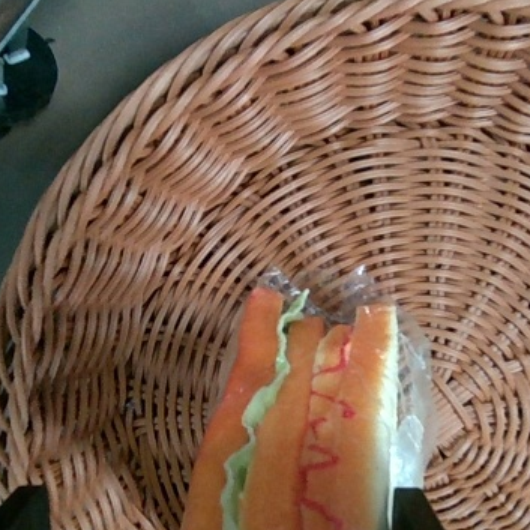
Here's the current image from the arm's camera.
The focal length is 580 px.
<question>Would the sandwich seen at <301, 485> need to be moved right to sit directly in line with the unmoving gripper?</question>
<answer>no</answer>
<question>Should the gripper move down or up in the image to stay away from the sandwich seen at <301, 485>?</question>
<answer>down</answer>
